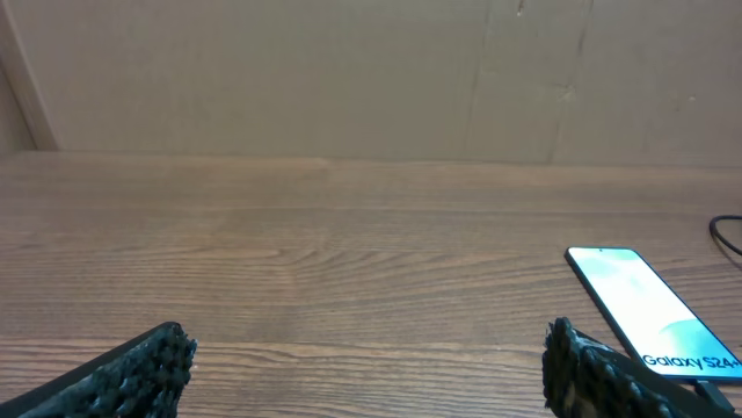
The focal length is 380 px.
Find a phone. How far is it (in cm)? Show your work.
Location: (666, 337)
Endpoints: (581, 248), (705, 379)
Apparent size = √((705 − 581)² + (379 − 248)²) = 180 px
Real size ≈ 15.3 cm
Depth = focal length × real size ÷ apparent size = 380 × 15.3 ÷ 180 = 32.3 cm
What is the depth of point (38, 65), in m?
0.56
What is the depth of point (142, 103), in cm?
59.0
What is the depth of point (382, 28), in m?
0.54
